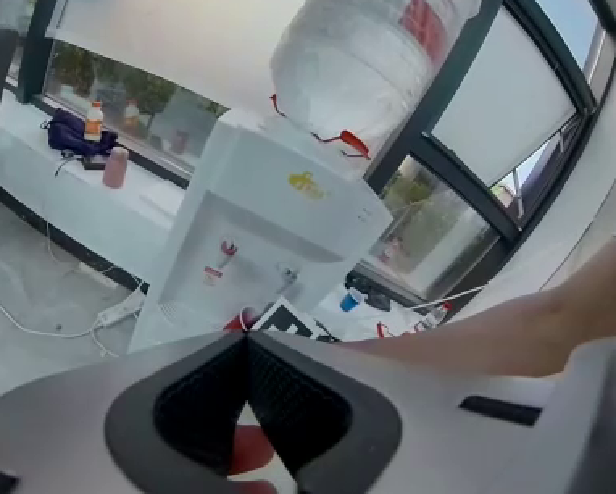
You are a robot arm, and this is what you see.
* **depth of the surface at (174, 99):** 0.774m
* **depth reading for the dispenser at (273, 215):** 0.330m
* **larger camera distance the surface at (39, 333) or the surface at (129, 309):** the surface at (129, 309)
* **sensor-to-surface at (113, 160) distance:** 0.606m
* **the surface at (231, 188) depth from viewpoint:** 0.300m
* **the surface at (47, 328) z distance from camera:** 0.505m
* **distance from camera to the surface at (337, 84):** 0.289m
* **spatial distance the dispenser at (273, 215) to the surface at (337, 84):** 0.202m
